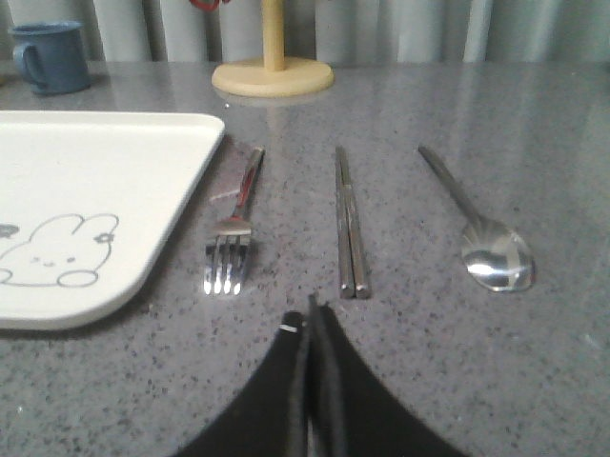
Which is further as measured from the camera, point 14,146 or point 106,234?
point 14,146

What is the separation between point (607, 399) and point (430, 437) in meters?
0.155

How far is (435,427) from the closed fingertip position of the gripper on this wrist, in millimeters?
82

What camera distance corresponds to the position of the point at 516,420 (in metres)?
0.172

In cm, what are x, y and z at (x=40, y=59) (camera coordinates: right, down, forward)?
(-28.7, -17.4, 52.0)

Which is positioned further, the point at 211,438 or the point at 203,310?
the point at 203,310

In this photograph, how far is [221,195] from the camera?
326 millimetres

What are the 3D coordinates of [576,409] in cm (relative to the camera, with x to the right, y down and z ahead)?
(10.1, 7.1, 17.5)

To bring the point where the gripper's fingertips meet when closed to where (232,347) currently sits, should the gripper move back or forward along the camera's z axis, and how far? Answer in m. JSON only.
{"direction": "forward", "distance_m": 0.087}

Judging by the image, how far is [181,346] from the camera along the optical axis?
0.205 m

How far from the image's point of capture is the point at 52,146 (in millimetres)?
399

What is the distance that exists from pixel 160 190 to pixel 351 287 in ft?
0.537

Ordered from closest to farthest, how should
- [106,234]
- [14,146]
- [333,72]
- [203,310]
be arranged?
[203,310] → [106,234] → [14,146] → [333,72]

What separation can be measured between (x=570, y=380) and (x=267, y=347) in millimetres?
122

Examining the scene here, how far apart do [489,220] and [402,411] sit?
24.2 centimetres

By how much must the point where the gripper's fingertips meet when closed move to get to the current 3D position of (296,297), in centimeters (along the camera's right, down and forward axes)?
(-0.6, 0.8, 11.5)

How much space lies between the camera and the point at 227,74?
0.562 meters

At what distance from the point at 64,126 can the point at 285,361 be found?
425mm

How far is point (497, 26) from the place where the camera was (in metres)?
0.650

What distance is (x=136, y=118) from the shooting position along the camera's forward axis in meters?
0.432

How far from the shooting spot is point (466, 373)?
0.623 ft

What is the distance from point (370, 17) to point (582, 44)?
0.293m

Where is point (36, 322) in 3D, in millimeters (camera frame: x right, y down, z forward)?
(-113, 45, 202)

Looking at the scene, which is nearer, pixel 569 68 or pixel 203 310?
pixel 203 310

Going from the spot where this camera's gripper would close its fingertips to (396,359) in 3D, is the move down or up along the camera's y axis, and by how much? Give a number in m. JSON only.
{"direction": "down", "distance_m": 0.027}

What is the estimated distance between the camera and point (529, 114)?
46.1 centimetres

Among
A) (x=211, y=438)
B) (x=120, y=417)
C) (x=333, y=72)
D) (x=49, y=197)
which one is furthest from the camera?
(x=333, y=72)
